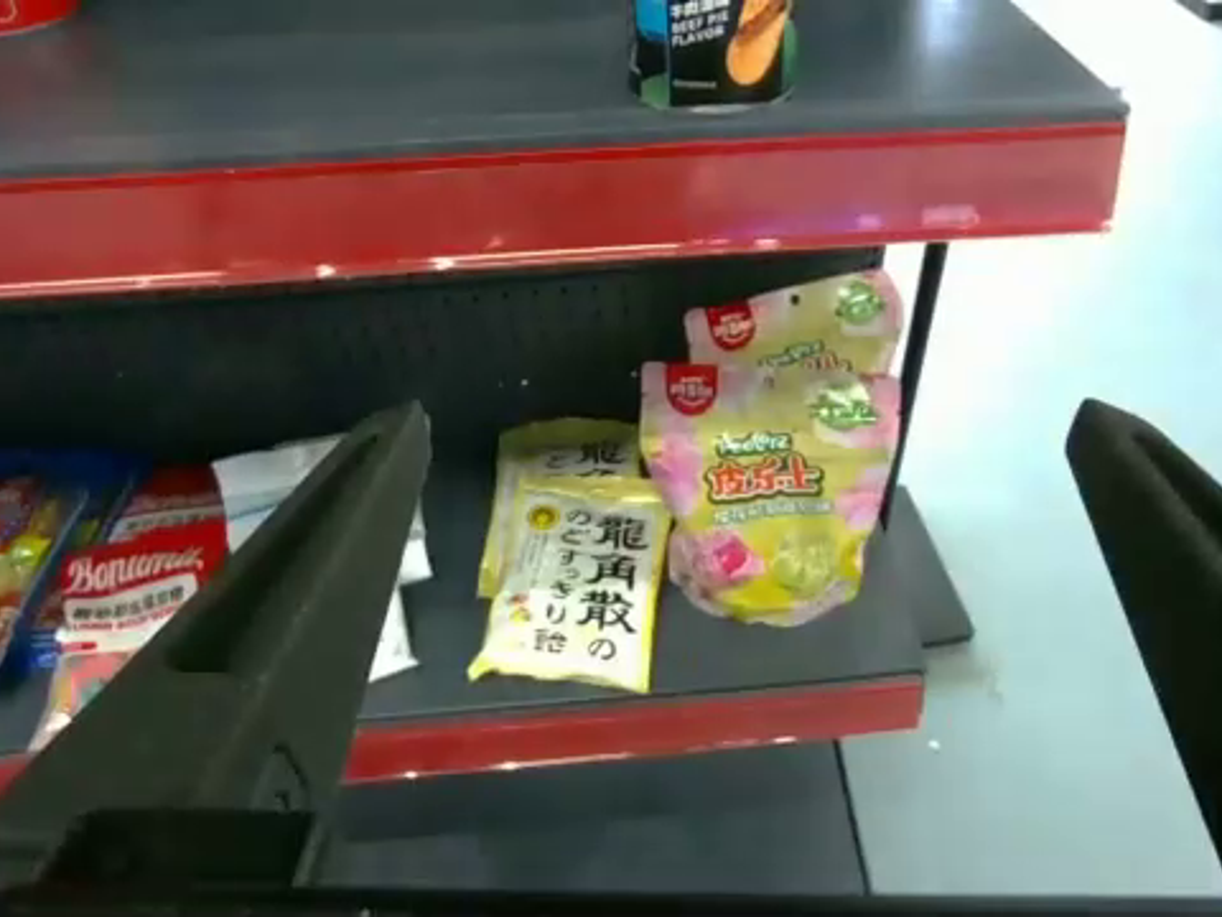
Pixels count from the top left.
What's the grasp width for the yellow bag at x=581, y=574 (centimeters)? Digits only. 11.7
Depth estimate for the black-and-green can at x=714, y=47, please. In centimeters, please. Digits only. 28.7
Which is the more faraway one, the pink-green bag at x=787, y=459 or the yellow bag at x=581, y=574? yellow bag
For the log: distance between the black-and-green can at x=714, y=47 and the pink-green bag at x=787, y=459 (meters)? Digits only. 0.311
